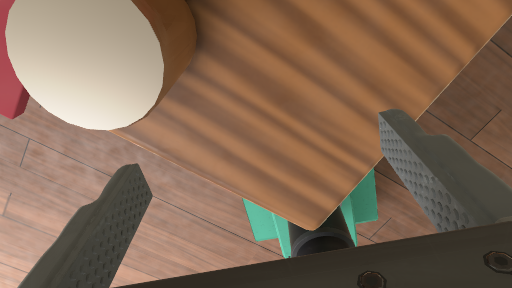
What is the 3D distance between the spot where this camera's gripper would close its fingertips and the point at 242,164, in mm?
220

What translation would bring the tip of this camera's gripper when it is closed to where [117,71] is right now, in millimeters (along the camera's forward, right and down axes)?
(55, -89, -52)

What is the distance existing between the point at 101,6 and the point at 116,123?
0.243 feet

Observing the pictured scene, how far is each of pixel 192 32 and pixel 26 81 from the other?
13.4 centimetres

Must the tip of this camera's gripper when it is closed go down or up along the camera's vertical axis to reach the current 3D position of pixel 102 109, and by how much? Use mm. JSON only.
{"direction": "up", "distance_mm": 29}

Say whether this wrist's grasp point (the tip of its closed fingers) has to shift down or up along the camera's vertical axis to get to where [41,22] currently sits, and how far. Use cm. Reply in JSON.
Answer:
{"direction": "up", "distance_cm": 7.8}

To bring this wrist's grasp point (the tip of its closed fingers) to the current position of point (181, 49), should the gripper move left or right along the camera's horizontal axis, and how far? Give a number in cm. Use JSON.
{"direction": "left", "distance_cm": 5.7}

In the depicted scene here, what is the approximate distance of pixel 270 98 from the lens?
1.101 feet

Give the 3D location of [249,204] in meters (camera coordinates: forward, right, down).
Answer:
(1.165, -0.023, 0.215)

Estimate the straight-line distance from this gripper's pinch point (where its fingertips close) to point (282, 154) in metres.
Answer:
0.215

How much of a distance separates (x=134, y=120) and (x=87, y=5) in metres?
0.074

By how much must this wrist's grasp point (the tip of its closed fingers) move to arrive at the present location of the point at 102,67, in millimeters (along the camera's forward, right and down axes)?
(53, -98, -54)

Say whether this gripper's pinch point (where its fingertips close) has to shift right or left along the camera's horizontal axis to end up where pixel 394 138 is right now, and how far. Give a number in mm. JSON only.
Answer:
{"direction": "right", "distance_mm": 53}

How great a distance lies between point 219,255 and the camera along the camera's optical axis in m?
1.454

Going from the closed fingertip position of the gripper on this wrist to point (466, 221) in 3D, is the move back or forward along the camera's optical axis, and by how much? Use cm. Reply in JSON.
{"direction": "back", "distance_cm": 7.1}

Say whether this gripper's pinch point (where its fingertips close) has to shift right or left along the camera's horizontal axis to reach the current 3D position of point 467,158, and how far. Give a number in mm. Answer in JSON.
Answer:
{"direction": "right", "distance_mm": 63}

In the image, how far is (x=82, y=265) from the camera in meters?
0.103

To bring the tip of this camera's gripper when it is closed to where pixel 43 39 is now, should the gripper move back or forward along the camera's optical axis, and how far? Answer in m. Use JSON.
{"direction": "forward", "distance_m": 0.046}

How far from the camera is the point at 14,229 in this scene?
54.64 inches

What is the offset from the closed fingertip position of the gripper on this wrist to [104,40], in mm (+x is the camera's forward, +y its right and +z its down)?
(46, -93, -69)
